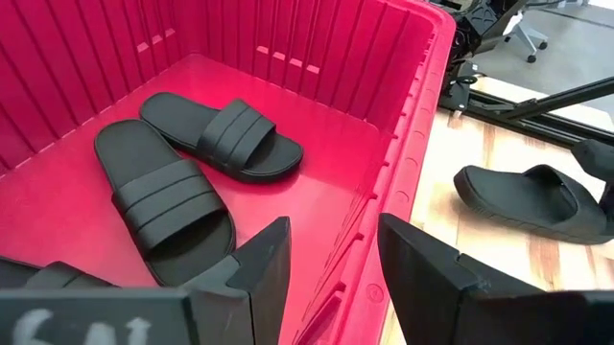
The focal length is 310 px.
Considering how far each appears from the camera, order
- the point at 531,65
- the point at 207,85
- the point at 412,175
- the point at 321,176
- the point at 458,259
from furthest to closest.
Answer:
1. the point at 531,65
2. the point at 207,85
3. the point at 321,176
4. the point at 412,175
5. the point at 458,259

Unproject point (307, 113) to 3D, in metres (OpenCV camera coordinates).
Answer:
(-0.003, -0.107, 0.537)

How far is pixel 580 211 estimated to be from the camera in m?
0.39

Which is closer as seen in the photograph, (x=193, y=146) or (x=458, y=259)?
(x=458, y=259)

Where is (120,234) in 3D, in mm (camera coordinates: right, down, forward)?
(-213, 67, 348)

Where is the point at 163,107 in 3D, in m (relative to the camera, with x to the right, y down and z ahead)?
(-0.209, -0.097, 0.444)

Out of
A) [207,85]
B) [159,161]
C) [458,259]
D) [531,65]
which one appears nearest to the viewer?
[458,259]

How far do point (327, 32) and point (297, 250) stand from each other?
12.79 inches

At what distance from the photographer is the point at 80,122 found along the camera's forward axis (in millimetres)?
429

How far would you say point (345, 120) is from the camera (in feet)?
1.77

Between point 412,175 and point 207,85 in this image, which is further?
point 207,85

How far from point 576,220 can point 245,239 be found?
1.361ft

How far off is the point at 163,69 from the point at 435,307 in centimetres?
58.9

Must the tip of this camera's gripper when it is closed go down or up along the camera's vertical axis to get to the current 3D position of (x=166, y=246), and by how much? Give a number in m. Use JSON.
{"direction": "down", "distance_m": 0.056}

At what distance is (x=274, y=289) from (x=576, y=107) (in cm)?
83.0

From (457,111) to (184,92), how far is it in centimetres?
49.7

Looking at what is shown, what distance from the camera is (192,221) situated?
0.32 metres

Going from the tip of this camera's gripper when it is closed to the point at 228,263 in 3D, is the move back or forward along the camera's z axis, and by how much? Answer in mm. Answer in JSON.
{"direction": "back", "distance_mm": 39}

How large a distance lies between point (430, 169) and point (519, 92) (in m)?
0.37

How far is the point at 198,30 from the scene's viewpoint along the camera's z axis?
1.826 ft

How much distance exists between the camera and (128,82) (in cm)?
47.9

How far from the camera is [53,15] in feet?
1.14

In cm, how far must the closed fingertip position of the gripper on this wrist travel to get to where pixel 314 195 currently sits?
31.5

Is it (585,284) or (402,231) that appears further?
(585,284)

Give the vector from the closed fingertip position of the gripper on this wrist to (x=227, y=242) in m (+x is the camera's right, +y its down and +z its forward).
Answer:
(-0.098, 0.054, 0.227)

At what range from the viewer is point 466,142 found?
55.1 centimetres

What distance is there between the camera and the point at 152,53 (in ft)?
1.64
